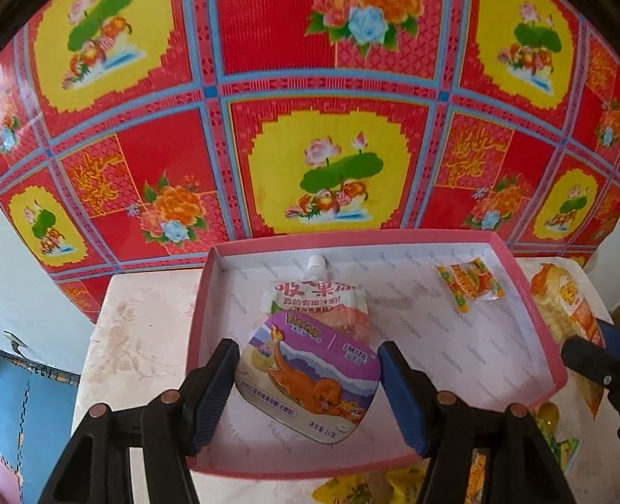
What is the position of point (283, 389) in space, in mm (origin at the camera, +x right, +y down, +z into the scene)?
(-11, 54, 94)

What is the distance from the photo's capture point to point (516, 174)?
177 mm

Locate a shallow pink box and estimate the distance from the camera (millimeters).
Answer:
[196, 326], 163 millimeters

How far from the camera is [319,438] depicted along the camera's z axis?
8.4 cm

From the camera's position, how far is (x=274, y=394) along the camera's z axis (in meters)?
0.093

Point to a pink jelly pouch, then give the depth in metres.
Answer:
(317, 296), 0.172 metres

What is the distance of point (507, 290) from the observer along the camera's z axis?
20.5 cm

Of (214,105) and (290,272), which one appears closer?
(214,105)

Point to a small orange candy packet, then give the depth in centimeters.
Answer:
(468, 285), 18.9 centimeters

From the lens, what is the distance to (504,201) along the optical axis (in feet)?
0.656

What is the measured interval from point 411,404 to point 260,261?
176 mm

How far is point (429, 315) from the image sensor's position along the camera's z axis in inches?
7.71

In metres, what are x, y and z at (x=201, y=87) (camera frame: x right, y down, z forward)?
(-0.063, -0.100, 0.125)

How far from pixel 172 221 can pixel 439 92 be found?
0.219m

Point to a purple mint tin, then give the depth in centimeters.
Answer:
(313, 370), 9.8 centimeters

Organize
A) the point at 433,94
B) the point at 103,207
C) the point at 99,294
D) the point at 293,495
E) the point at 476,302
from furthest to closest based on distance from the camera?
the point at 99,294 > the point at 476,302 > the point at 103,207 > the point at 433,94 > the point at 293,495

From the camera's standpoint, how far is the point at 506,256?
0.682 feet

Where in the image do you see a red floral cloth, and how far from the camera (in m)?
(317, 89), 0.136 m

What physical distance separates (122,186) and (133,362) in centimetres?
13.9

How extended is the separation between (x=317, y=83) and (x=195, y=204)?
4.83 inches

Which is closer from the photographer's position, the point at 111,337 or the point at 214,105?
the point at 214,105

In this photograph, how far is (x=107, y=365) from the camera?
6.14 inches
